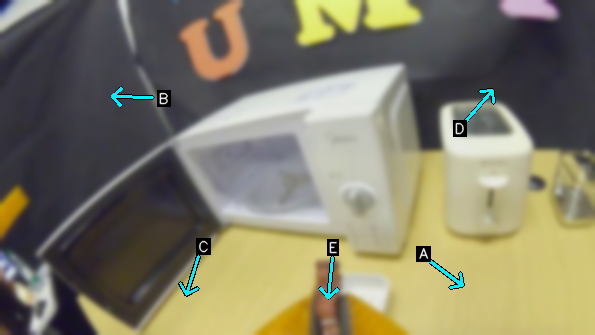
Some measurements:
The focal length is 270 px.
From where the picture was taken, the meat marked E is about 12 centimetres away.
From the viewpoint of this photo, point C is 41 centimetres away.
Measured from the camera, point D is 51 centimetres away.
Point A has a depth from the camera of 26 centimetres.
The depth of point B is 92 centimetres.
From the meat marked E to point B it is 124 centimetres.
